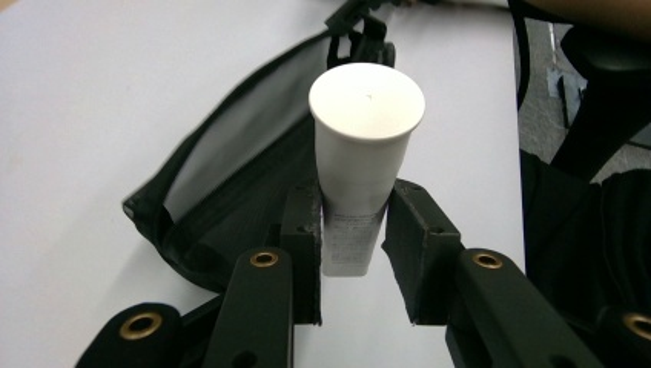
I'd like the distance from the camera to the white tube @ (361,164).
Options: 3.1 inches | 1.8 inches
3.1 inches

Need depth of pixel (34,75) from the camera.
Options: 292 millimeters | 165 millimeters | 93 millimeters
292 millimeters

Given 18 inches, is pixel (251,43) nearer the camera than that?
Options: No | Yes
Yes

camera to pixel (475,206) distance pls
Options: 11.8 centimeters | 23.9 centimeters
23.9 centimeters

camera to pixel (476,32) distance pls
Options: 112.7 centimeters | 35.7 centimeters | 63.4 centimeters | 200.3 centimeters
35.7 centimeters

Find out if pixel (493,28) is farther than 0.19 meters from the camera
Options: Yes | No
Yes

